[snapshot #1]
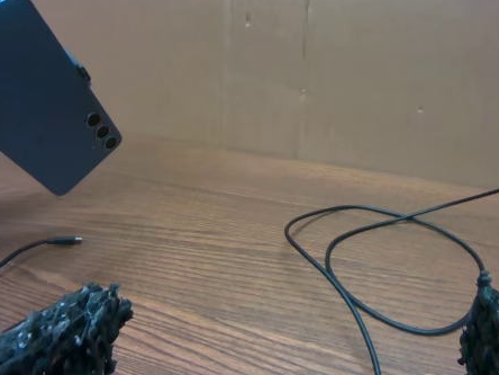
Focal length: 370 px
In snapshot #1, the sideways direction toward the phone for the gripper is left.
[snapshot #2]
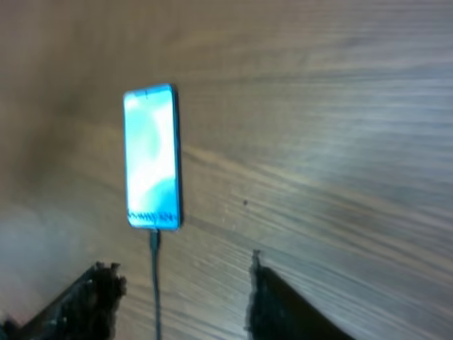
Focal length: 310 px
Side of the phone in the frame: left.
